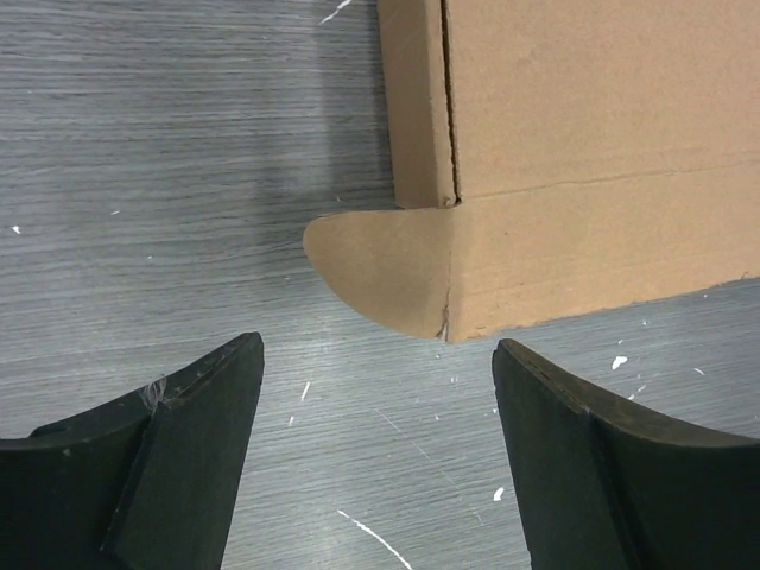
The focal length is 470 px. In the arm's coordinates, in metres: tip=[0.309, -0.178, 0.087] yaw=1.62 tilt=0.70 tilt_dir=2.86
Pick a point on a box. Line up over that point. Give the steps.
Box: pixel (574, 137)
Where the gripper would land: (354, 315)
Offset right in the picture ≈ 0.075 m
Offset up in the picture ≈ 0.065 m
Picture right, in the arm's axes = (cos(yaw), sin(yaw)) = (cos(1.62), sin(1.62)) = (-0.049, 0.999)
Picture up, in the arm's axes = (-sin(yaw), cos(yaw)) = (-0.999, -0.049)
Move = offset right × picture right + offset up × picture up = 0.075 × (-0.049, 0.999) + 0.065 × (-0.999, -0.049) = (-0.069, 0.072) m
Goal = tip + move = (0.309, -0.178) + (-0.069, 0.072) = (0.240, -0.106) m
Distance to move = √((-0.069)² + 0.072²) = 0.100 m
Lined up before the move (within 0.02 m)? 0.100 ≥ 0.02, so no
